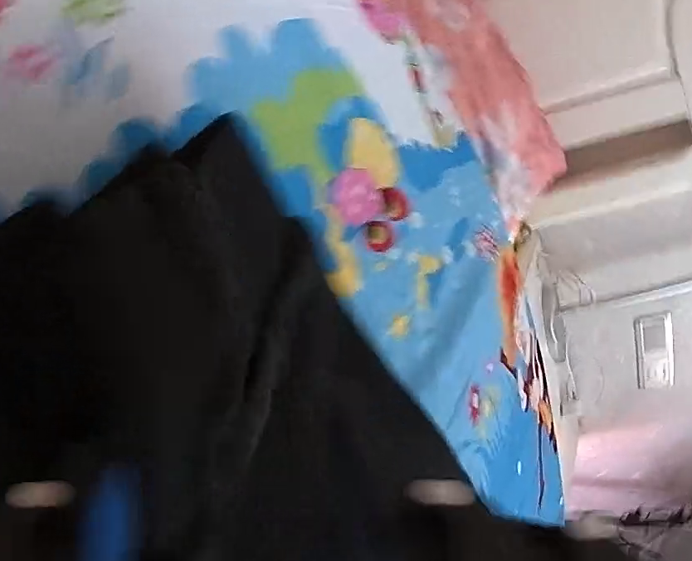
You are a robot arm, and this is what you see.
Q: In this picture, how far from the camera is the spot at pixel 292,207? Don't use digits.
A: Twenty-seven centimetres.
Q: The spot at pixel 667,412 — depth? Don't use digits.
A: Ninety-eight centimetres.
Q: The spot at pixel 162,82 to the spot at pixel 292,207, how far? Don't use digits.
A: Ten centimetres.
Q: How far away does the spot at pixel 188,224 sit from the point where this was shot? Don't use digits.
A: Seventeen centimetres.
Q: How far away from the viewer does the spot at pixel 323,58 sit? Don't use digits.
A: Thirty-three centimetres.
Q: what's the real distance the spot at pixel 667,412 to the spot at pixel 323,58
Don't use digits.
A: One hundred ten centimetres.
